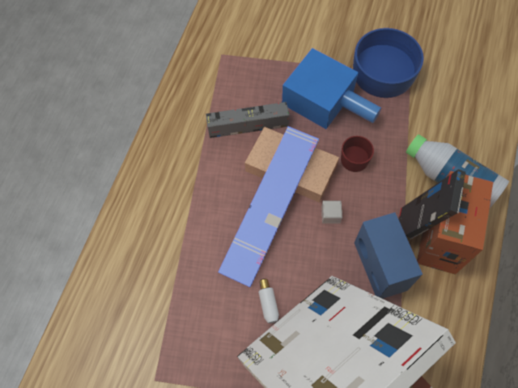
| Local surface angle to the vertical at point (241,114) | 90° |
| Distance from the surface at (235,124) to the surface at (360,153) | 7.0 inches |
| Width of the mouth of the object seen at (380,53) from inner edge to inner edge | 3.6 inches |
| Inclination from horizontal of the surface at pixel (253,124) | 89° |
